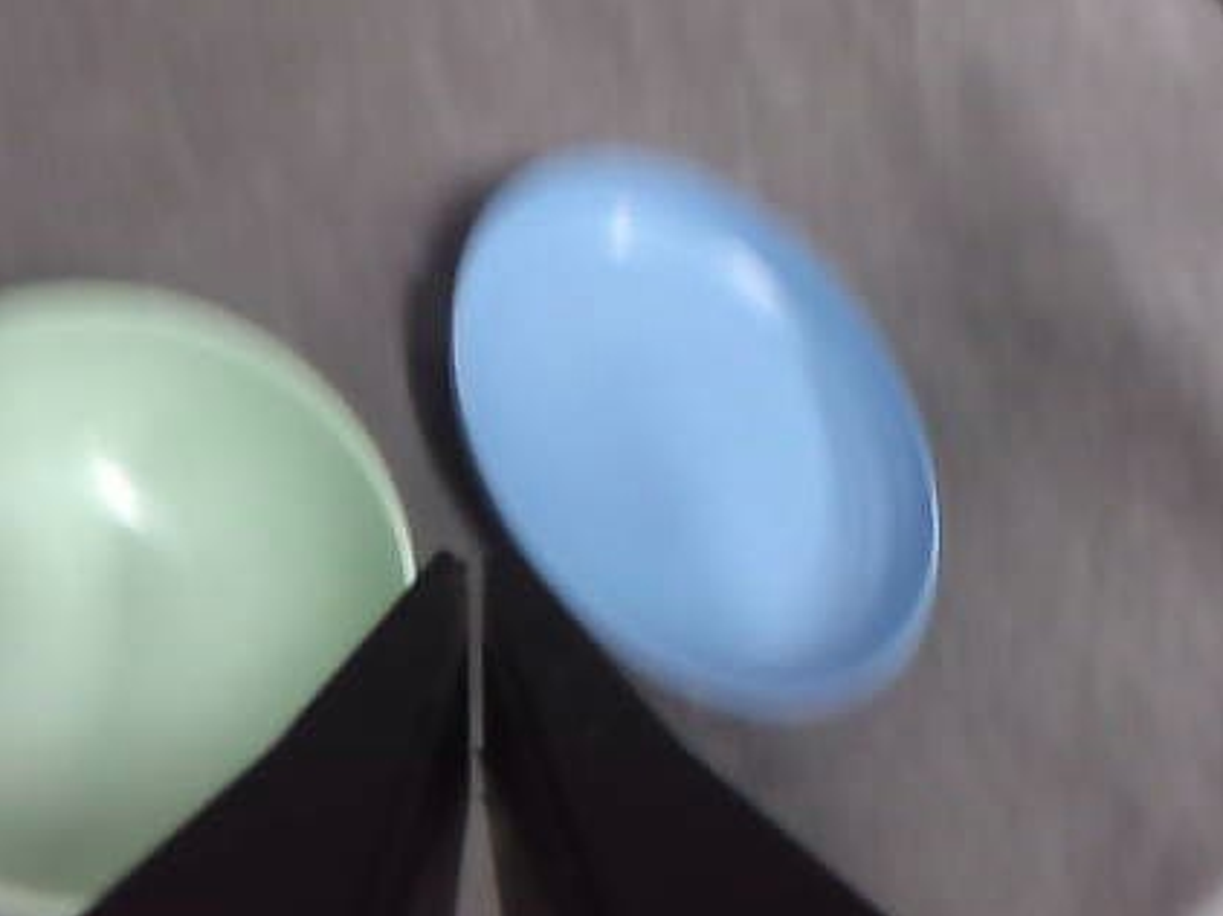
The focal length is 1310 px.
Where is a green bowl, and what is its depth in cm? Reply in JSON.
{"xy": [85, 534], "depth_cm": 34.3}
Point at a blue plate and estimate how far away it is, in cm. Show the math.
Position in the image: (696, 433)
Edges: (504, 188), (887, 680)
Span in the image = √((887 − 504)² + (680 − 188)²) = 624 px
Actual span ≈ 20.7 cm
Distance from the camera = focal length × actual span / span in the image = 1310 × 20.7 / 624 = 43.5 cm
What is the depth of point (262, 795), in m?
0.081
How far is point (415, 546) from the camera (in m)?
0.396
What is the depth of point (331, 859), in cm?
7.4
